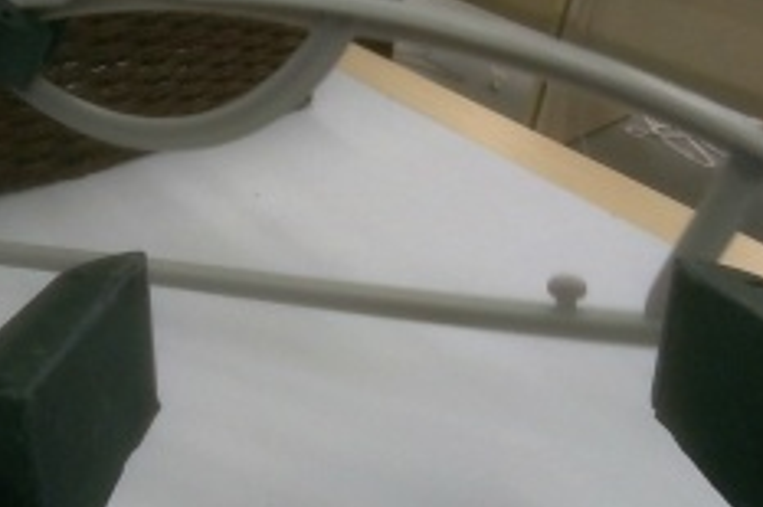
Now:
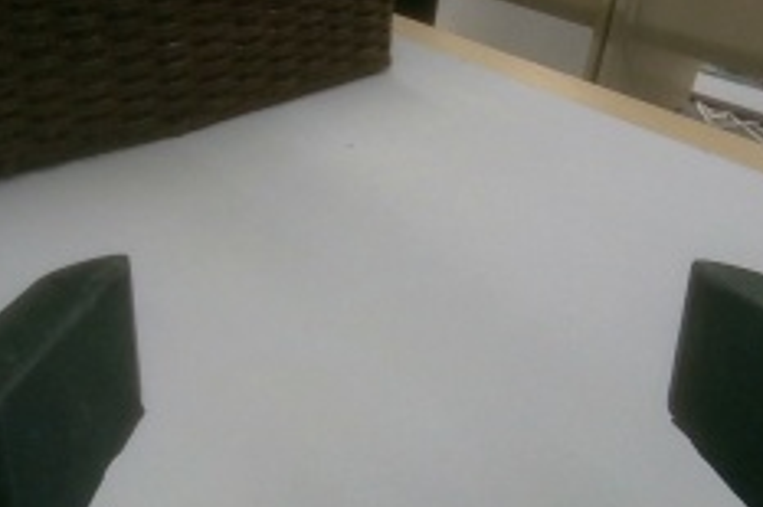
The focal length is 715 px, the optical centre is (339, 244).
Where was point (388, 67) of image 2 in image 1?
[308, 104]
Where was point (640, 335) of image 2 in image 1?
[514, 432]
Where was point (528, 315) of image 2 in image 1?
[406, 406]
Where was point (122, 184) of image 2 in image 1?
[10, 235]
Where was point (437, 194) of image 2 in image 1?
[336, 258]
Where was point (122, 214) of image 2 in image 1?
[4, 272]
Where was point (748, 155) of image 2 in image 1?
[658, 214]
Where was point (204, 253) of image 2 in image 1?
hidden
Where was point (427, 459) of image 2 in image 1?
out of view
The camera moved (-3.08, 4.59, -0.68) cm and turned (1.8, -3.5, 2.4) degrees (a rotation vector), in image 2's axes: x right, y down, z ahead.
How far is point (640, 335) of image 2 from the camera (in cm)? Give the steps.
Match in image 1: (514, 432)
Lens distortion: small
Without the rotation = (514, 432) rotated by (-1.8, 3.5, -2.4) degrees = (571, 451)
Parallax in y = 451 - 335 = 116 px
Pixels from centre = 451 - 244 = 207 px
Depth = (focal length * move down - pixels from centre * move ahead) / parallax = (715 * 4.59 - 207 * (-0.68)) / 116 = (3281.85 - (-140.76)) / 116 = 3422.61 / 116 = 29.5 cm
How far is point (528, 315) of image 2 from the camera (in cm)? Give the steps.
Match in image 1: (406, 406)
Lens distortion: small
Without the rotation = (406, 406) rotated by (-1.8, 3.5, -2.4) degrees = (458, 427)
Parallax in y = 427 - 315 = 112 px
Pixels from centre = 427 - 244 = 183 px
Depth = (focal length * move down - pixels from centre * move ahead) / parallax = (715 * 4.59 - 183 * (-0.68)) / 112 = (3281.85 - (-124.44)) / 112 = 3406.29 / 112 = 30.4 cm
